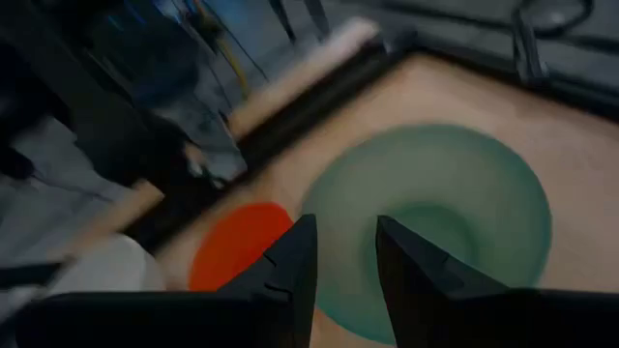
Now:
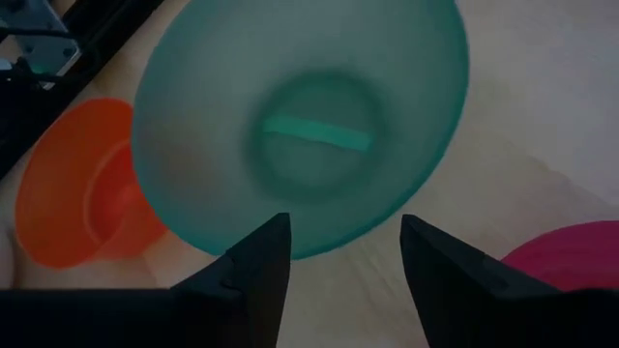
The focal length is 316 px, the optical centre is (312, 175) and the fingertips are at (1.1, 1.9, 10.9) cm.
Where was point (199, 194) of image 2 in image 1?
[329, 284]
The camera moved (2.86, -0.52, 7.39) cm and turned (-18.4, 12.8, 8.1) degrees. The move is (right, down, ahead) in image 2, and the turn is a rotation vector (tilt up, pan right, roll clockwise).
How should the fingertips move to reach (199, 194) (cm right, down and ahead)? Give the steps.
Match in image 1: (329, 284)
Lens distortion: small
Corrected for the turn = (329, 284) rotated by (18.4, -12.8, -8.1) degrees = (266, 181)
Shift in x = 266 - 199 = 67 px
Pixels from centre = 266 - 312 = -46 px
Depth = (focal length · move right - pixels from centre · move ahead) / shift = (316 · 2.86 - (-46) · 7.39) / 67 = (903.76 - (-339.94)) / 67 = 1243.7 / 67 = 18.6 cm
Right of the camera = (x - centre x) · depth / focal length = (199 - 312) · 18.6 / 316 = -6.7 cm
Down from the camera = (y - centre y) · depth / focal length = (194 - 175) · 18.6 / 316 = 1.1 cm
Offset = (right, down, depth) - fingertips = (-6.7, 1.1, 18.6) - (1.1, 1.9, 10.9) = (-7.8, -0.8, 7.7) cm
Between the fingers? no
